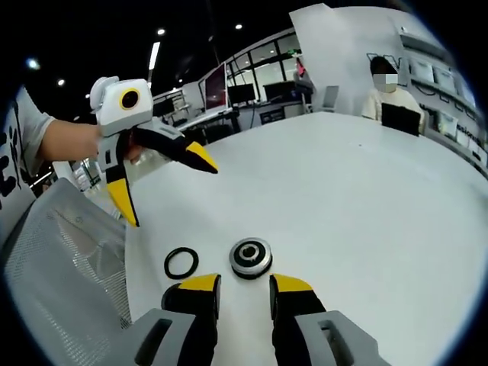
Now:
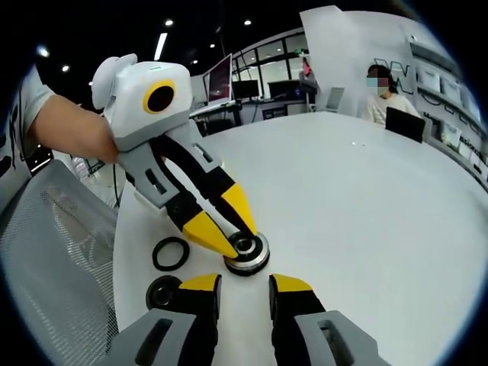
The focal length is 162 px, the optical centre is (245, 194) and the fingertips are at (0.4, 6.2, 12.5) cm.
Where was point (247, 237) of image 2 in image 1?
[251, 244]
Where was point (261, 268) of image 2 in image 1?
[265, 272]
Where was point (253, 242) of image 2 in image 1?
[256, 248]
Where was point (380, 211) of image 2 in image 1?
[378, 210]
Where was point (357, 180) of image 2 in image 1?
[356, 180]
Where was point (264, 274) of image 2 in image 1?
[267, 276]
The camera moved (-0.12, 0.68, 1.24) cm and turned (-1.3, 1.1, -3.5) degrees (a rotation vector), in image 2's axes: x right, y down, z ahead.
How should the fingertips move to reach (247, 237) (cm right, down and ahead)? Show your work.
In image 1: (251, 244)
Lens distortion: small
Corrected for the turn = (251, 244) rotated by (1.3, -1.1, 3.5) degrees = (245, 240)
Disparity in y = 240 - 237 = 3 px, too small to triangulate
Depth ≈ 14.3 cm
Right of the camera = (x - centre x) * depth / focal length = (247 - 245) * 14.3 / 162 = 0.2 cm
Down from the camera = (y - centre y) * depth / focal length = (237 - 194) * 14.3 / 162 = 3.8 cm
Offset = (right, down, depth) - fingertips = (0.2, 3.8, 14.3) - (0.4, 6.2, 12.5) = (-0.2, -2.4, 1.8) cm
Between the fingers? no
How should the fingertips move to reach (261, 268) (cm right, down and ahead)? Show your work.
In image 1: (265, 272)
Lens distortion: small
Corrected for the turn = (265, 272) rotated by (1.3, -1.1, 3.5) degrees = (257, 268)
Disparity in x = 257 - 261 = -4 px, too small to triangulate
Depth ≈ 13.2 cm
Right of the camera ≈ 1.4 cm
Down from the camera ≈ 6.5 cm
Offset = (right, down, depth) - fingertips = (1.4, 6.5, 13.2) - (0.4, 6.2, 12.5) = (1.0, 0.3, 0.7) cm
Between the fingers? maybe
